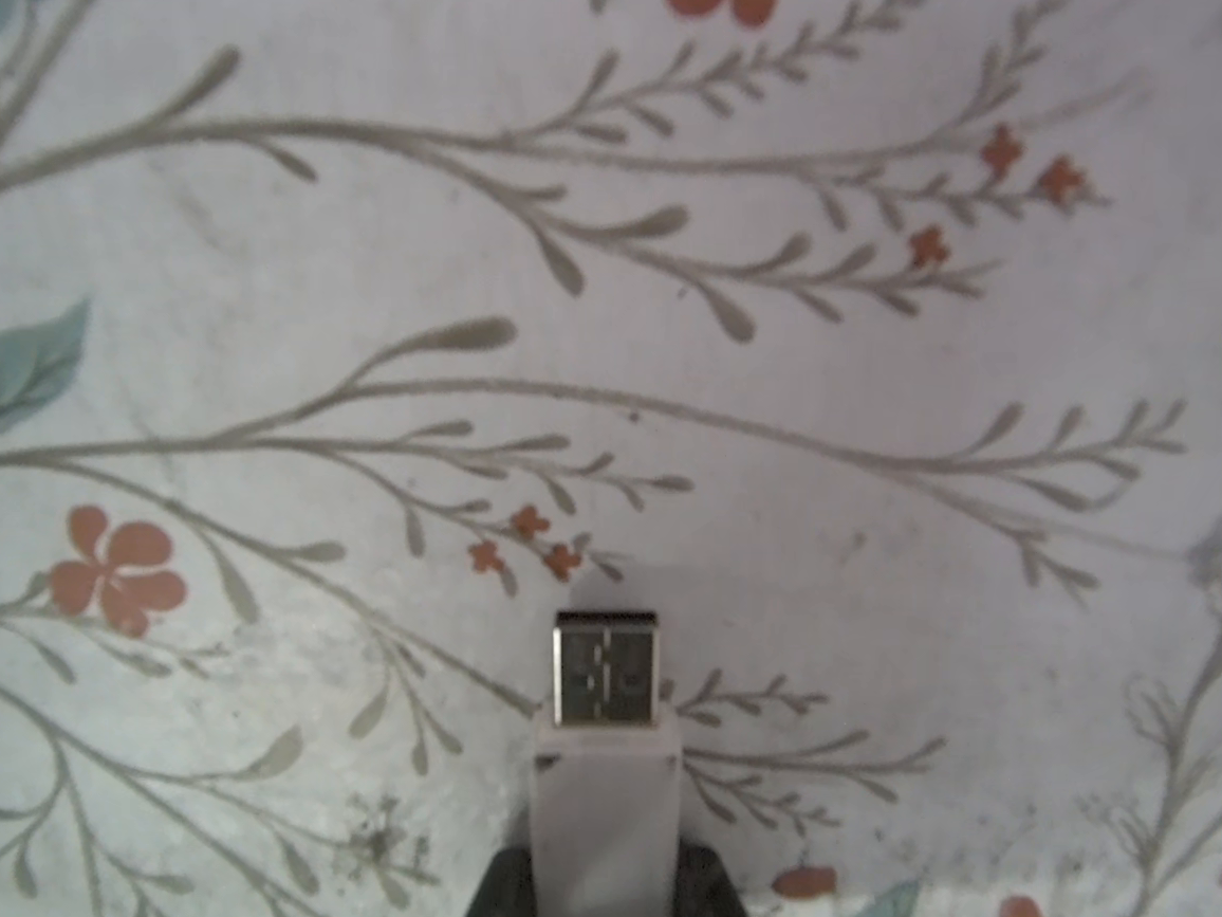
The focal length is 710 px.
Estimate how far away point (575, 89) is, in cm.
6.8
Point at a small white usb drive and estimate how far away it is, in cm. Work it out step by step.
Position in the image: (608, 746)
Edges: (529, 812), (678, 814)
Span in pixels = √((678 - 529)² + (814 - 812)²) = 149 px
Actual span ≈ 1.8 cm
Depth = focal length × actual span / span in pixels = 710 × 1.8 / 149 = 8.6 cm
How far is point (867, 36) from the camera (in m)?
0.067
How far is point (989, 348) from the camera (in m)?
0.075
